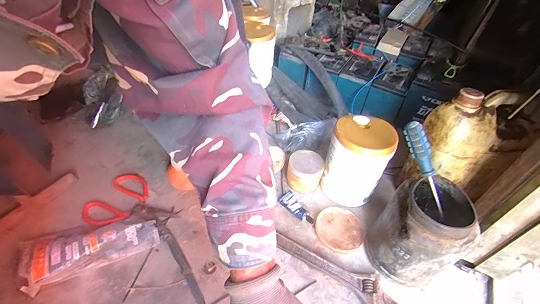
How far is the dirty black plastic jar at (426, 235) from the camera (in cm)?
48.9
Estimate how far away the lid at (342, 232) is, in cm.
58.2
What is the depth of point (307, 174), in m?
0.62
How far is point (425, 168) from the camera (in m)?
0.45
